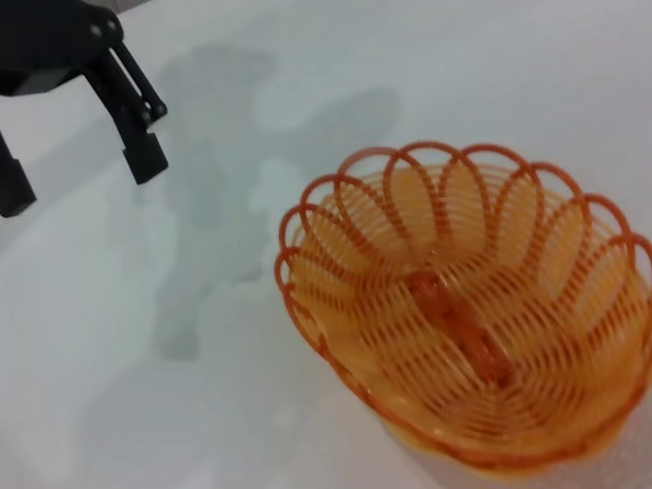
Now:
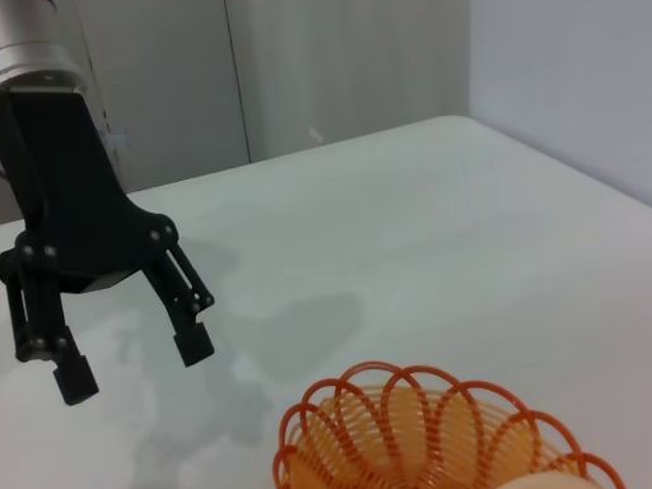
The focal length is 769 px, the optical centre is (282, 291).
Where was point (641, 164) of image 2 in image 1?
out of view
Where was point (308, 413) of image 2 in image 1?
[309, 212]
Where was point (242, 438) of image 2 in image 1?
[259, 252]
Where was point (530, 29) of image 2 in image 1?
out of view
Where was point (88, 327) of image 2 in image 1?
[91, 173]
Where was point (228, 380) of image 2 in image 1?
[237, 200]
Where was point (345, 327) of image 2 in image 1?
[347, 126]
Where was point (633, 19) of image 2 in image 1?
out of view
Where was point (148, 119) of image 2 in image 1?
out of view
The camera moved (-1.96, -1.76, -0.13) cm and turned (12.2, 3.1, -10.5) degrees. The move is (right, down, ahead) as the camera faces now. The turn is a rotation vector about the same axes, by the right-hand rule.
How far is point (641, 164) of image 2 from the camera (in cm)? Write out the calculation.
Match in image 1: out of view, so can't triangulate
Depth ≈ 64.0 cm
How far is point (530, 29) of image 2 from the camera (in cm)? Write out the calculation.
Match in image 1: out of view, so can't triangulate
Depth ≈ 71.8 cm
